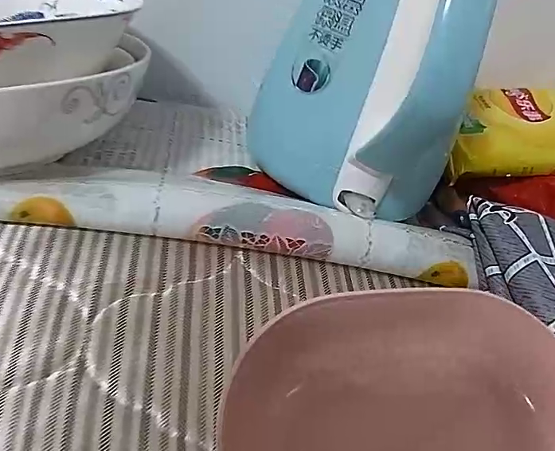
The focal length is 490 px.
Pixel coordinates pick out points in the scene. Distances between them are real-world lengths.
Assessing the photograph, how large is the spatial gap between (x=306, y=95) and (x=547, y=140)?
0.220m

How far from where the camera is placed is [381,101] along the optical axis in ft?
0.885

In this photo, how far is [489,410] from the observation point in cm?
17.0

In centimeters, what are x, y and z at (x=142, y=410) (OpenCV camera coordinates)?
(-5.8, 7.7, 19.2)

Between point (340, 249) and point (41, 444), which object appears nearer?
point (41, 444)

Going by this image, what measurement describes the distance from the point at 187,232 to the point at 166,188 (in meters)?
0.028

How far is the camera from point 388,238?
29.5cm

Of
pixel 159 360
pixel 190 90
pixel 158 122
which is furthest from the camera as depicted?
pixel 190 90

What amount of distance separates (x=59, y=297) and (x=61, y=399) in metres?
0.059

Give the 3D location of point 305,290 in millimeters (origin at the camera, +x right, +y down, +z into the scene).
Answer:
(16, 37, 279)

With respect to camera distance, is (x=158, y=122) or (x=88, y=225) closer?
(x=88, y=225)

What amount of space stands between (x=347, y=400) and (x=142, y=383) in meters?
0.095

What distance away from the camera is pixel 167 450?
180 millimetres

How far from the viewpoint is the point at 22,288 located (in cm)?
22.2

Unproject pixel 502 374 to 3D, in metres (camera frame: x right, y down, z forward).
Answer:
(0.092, 0.054, 0.175)

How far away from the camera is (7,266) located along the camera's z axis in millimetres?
231

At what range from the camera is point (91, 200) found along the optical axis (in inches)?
10.02

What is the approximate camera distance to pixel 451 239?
1.040ft

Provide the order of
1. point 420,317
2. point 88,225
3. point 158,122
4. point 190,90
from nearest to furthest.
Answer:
point 420,317 → point 88,225 → point 158,122 → point 190,90

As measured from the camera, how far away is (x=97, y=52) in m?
0.266

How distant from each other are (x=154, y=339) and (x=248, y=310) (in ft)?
0.178

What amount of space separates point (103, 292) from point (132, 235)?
47 mm

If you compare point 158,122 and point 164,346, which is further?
point 158,122
